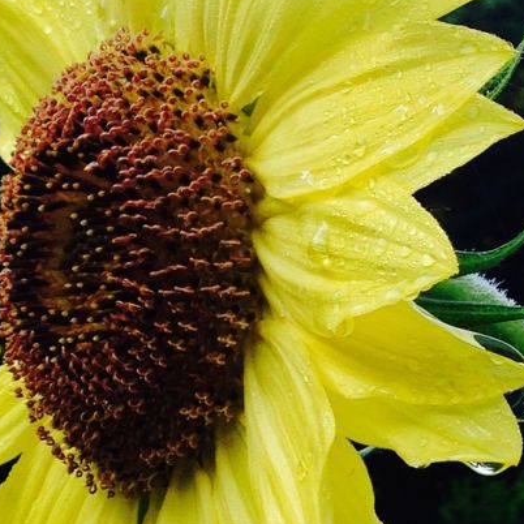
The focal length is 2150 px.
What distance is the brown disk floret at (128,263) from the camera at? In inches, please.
The distance between the lens and the brown disk floret at (128,263) is 19.7 in.
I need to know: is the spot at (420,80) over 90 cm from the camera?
No
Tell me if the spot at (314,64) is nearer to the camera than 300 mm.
No
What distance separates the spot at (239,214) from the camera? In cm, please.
The camera is separated from the spot at (239,214) by 49.2 cm.
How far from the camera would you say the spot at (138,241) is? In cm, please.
In camera coordinates, the spot at (138,241) has a depth of 50.5 cm.
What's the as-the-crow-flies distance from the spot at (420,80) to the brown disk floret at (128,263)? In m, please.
A straight line from the spot at (420,80) to the brown disk floret at (128,263) would be 0.103 m long.
